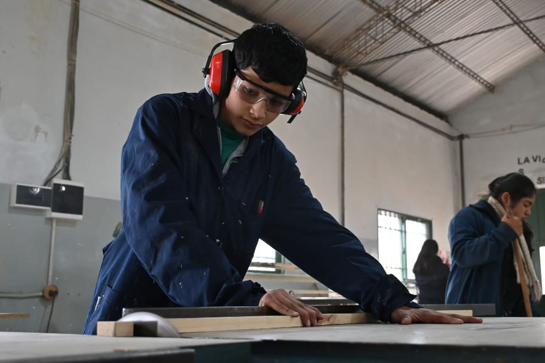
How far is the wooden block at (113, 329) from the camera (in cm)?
90.9
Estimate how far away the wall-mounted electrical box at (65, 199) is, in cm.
439.8
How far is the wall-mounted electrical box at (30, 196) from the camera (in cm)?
420.3
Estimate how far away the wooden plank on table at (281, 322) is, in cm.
109.3
